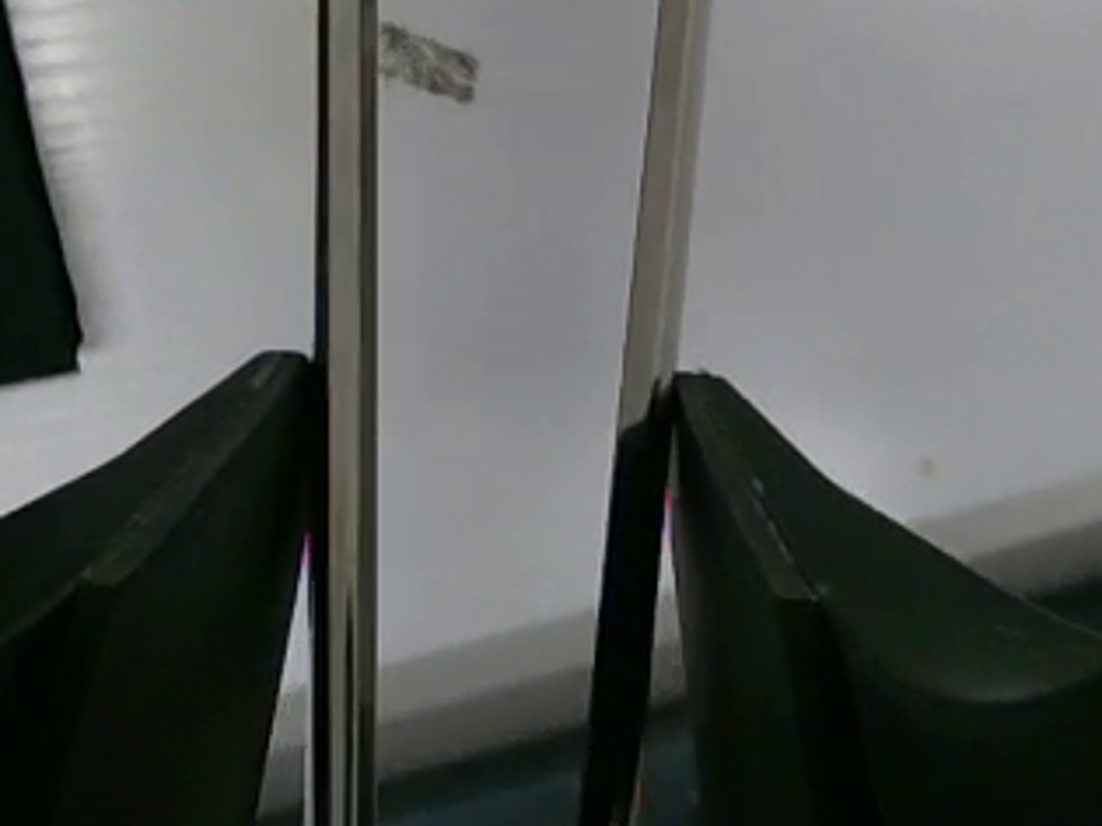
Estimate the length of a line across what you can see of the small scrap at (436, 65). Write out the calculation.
Actual size ≈ 1.9 cm
Edge pixels: (379, 49), (477, 78)
Size in pixels = √((477 - 379)² + (78 - 49)²) = 102 px
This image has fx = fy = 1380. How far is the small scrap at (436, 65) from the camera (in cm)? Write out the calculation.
Distance from the camera = focal length × actual size / size in pixels = 1380 × 1.9 / 102 = 25.7 cm
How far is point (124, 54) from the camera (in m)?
0.246
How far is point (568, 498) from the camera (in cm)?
28.4
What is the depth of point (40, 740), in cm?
7.4
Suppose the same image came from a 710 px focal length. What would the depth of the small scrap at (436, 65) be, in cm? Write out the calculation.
Distance from the camera = focal length × actual size / size in pixels = 710 × 1.9 / 102 = 13.2 cm
